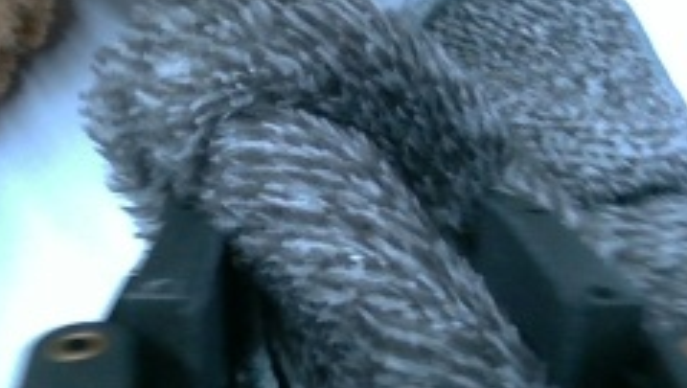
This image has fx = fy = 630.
Prompt: Along the optical axis, what's the offset from the point at (44, 377) to the grey knit garment located at (432, 179), in m? Number only.
Response: 0.042

Prompt: From this vantage point, how far off is the point at (610, 122), in m? Number only.
Response: 0.113

Prompt: What's the extra depth of the point at (642, 133) beyond the point at (176, 136), in m? Number only.
Response: 0.022

